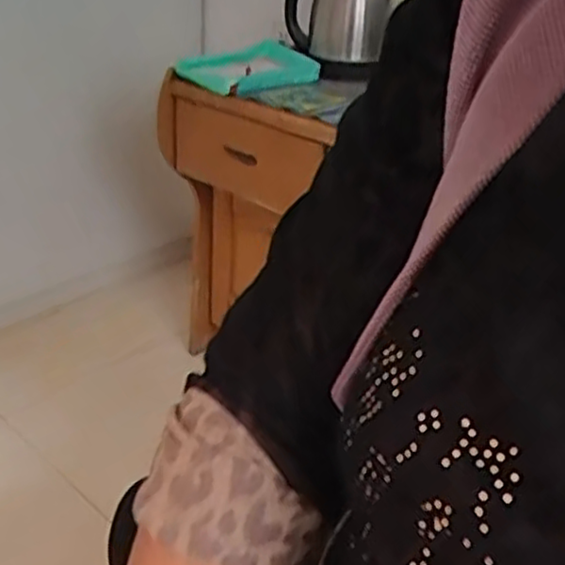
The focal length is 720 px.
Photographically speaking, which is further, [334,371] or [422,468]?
[334,371]

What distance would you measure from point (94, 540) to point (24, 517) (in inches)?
7.58

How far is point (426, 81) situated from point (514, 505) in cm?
15.1

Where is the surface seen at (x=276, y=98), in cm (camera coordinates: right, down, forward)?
(-1.3, -37.5, 146.9)

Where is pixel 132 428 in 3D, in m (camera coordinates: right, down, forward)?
(-0.383, 0.374, 1.818)

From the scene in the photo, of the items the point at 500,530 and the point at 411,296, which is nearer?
the point at 500,530

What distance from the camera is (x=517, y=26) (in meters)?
0.224

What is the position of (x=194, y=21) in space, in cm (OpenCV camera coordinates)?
(-29.9, -88.6, 243.1)

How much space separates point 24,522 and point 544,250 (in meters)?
1.666

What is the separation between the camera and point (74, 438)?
5.643 ft

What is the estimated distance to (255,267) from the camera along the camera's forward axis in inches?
75.54

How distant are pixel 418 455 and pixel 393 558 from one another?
0.177ft

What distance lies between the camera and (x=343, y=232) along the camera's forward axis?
11.38 inches

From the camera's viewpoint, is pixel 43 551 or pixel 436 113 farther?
pixel 43 551

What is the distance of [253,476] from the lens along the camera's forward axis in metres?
0.330

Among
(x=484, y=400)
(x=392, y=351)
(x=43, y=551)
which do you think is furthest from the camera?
(x=43, y=551)

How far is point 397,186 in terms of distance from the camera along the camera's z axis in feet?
0.898

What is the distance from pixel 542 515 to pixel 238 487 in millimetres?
168

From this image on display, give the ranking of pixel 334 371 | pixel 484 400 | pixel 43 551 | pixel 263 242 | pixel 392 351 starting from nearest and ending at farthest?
pixel 484 400, pixel 392 351, pixel 334 371, pixel 43 551, pixel 263 242

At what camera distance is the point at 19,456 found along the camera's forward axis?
1.628 m

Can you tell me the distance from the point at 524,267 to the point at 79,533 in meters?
1.711

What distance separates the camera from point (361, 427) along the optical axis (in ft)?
0.863

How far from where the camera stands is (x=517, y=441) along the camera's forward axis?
0.204 metres
